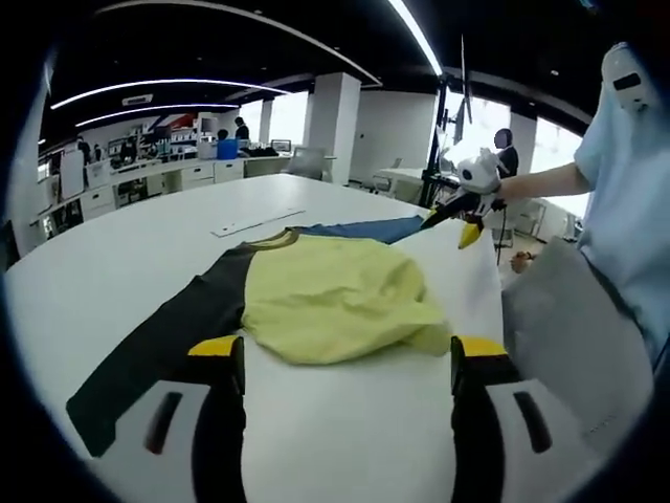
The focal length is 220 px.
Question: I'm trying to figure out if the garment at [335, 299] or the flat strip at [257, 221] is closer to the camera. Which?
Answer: the garment

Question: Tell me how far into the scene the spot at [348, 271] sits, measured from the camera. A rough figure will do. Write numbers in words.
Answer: fifteen inches

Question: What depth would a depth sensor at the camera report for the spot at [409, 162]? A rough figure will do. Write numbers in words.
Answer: one hundred eighty-seven inches

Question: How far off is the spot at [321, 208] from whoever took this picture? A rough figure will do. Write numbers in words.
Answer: twenty-eight inches

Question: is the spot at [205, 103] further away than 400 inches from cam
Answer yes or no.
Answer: no

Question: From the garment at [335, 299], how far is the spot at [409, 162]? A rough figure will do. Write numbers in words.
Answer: two hundred two inches

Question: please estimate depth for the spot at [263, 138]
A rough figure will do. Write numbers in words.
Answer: two hundred twenty-six inches

